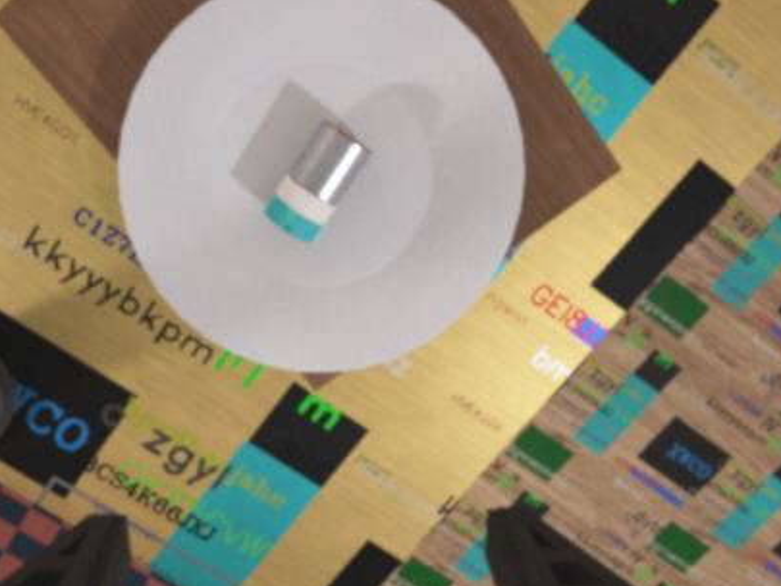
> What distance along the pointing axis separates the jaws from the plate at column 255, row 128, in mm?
333 mm
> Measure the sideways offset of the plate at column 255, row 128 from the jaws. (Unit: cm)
left: 3.0 cm
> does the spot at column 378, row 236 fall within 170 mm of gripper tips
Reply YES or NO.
NO
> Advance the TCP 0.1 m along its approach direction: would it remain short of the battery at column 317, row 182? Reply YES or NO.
YES
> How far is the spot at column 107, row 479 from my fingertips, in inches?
16.2 in
